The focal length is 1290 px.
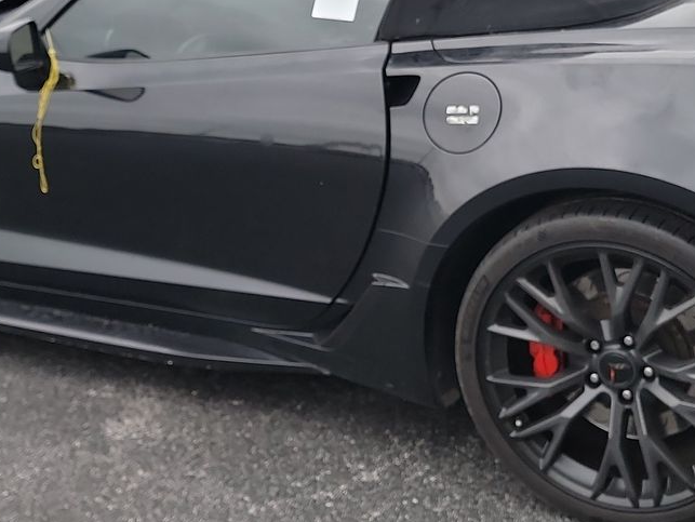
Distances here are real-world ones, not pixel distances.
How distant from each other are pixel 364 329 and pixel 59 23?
1252 mm

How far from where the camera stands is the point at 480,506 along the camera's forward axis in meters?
3.03

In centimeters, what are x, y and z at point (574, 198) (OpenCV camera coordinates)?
(49, -14, 276)

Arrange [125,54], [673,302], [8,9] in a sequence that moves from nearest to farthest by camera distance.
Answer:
[673,302]
[125,54]
[8,9]

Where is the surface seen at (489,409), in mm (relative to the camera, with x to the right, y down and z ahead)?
(323, 334, 2952)

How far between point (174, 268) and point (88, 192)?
1.07 feet

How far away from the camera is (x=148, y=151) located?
130 inches

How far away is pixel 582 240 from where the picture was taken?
2.70 metres

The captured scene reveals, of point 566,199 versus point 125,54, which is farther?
point 125,54

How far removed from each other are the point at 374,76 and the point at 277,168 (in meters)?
0.33

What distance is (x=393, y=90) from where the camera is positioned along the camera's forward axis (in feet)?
9.72

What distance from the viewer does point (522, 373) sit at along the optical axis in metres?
2.97

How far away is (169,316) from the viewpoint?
3.39 meters

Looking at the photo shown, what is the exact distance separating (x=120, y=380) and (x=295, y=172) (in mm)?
1000

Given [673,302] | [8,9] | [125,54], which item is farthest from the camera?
[8,9]

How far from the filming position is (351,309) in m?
3.10

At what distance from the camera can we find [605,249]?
8.82 ft

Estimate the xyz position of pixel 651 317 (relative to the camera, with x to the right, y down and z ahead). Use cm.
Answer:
(64, 12, 269)

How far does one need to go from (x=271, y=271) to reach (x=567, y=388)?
80 cm

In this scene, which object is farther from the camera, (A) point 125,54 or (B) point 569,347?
(A) point 125,54

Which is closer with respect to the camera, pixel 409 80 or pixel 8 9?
pixel 409 80

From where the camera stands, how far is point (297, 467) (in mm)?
3224

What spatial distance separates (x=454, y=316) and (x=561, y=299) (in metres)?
0.33
